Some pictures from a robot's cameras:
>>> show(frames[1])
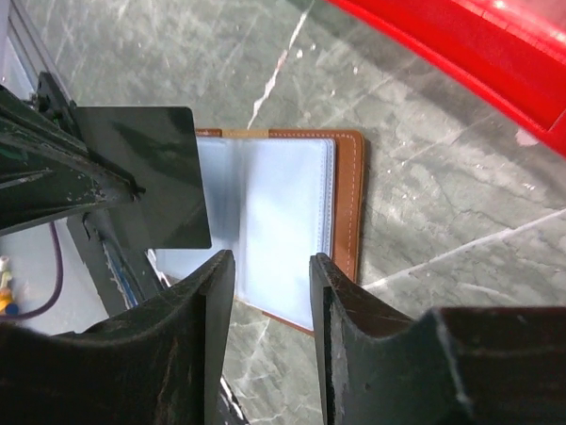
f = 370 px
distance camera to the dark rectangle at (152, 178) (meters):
0.19
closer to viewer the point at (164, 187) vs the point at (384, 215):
point at (384, 215)
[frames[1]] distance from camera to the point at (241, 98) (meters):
0.22
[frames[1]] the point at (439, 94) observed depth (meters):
0.14
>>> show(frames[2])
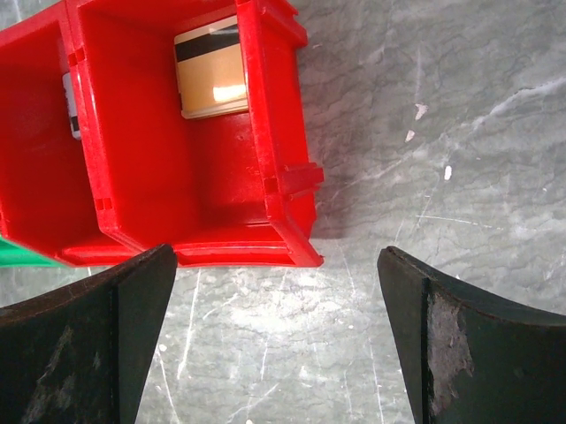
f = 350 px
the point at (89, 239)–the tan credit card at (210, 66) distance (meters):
0.19
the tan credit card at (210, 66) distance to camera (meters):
0.24
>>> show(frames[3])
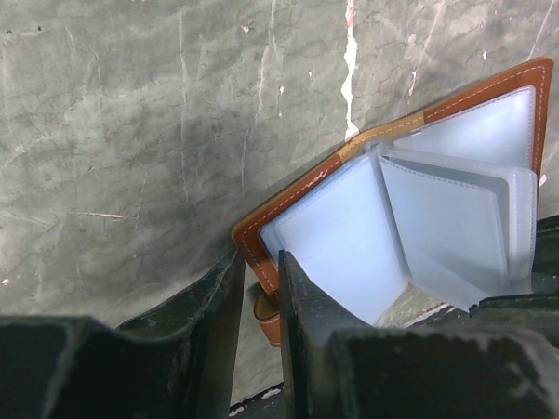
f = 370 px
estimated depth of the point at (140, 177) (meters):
0.13
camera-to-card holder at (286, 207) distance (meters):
0.15
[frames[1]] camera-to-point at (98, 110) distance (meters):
0.17
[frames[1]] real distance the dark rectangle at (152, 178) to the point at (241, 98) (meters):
0.07
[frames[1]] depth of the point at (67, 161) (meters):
0.17
